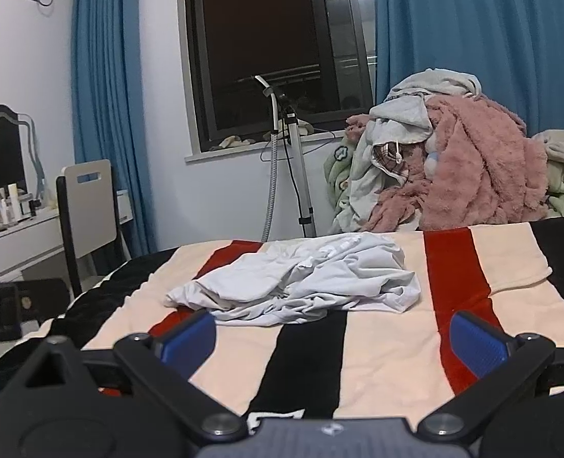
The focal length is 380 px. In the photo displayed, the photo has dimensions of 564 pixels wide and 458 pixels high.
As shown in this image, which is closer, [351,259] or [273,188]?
[351,259]

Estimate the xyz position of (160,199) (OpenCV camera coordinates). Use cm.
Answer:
(-67.5, -15.8, 202.1)

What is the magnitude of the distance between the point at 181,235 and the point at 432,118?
1.429 meters

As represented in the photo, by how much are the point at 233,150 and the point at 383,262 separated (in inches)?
56.97

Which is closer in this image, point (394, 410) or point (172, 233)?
point (394, 410)

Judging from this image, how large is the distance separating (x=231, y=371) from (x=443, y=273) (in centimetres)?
33.2

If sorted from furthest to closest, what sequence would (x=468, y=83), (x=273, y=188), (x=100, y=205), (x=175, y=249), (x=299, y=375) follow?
(x=273, y=188) → (x=100, y=205) → (x=468, y=83) → (x=175, y=249) → (x=299, y=375)

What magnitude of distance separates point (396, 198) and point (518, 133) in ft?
1.617

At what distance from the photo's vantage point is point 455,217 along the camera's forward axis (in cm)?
102.5

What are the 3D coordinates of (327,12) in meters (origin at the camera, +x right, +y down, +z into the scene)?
(0.195, -1.075, 1.656)

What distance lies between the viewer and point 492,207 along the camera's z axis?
103.0 cm

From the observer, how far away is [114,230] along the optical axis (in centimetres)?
150.8

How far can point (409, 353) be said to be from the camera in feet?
1.197

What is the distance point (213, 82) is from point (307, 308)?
1690mm

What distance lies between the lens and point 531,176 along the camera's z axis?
1.035 m

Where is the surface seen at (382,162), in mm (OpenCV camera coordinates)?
(331, -222, 1223)

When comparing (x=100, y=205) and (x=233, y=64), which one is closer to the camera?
(x=100, y=205)

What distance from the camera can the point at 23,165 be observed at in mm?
1623

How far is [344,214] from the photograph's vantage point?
1.362 metres

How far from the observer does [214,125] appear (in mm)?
1920

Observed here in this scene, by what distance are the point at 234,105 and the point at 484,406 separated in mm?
1955

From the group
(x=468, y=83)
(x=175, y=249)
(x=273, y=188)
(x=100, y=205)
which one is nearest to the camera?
(x=175, y=249)

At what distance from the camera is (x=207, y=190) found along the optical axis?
6.343 ft
